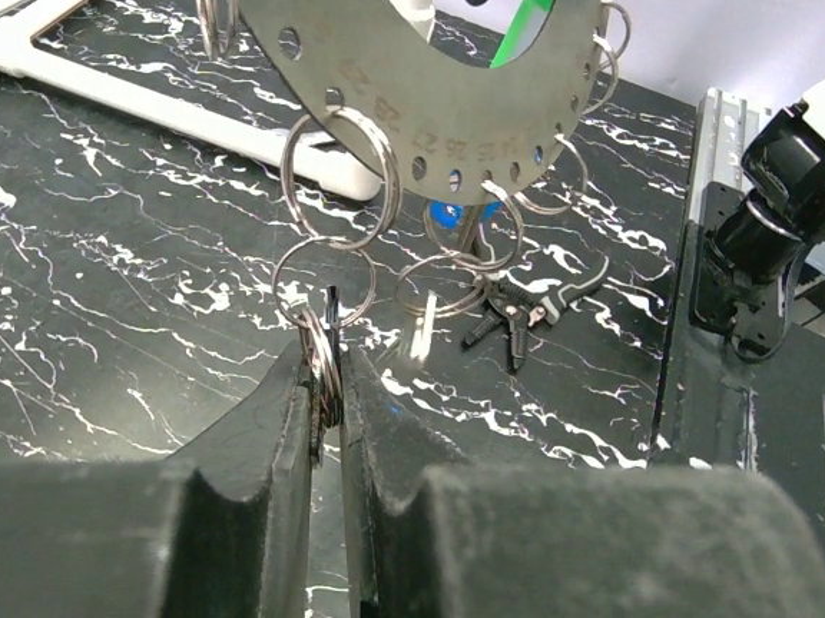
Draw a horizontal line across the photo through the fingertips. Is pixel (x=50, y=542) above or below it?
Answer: below
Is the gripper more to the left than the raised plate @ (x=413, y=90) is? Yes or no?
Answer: yes
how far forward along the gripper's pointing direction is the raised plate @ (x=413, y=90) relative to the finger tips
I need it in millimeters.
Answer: about 11 mm
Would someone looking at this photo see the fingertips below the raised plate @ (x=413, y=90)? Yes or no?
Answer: yes
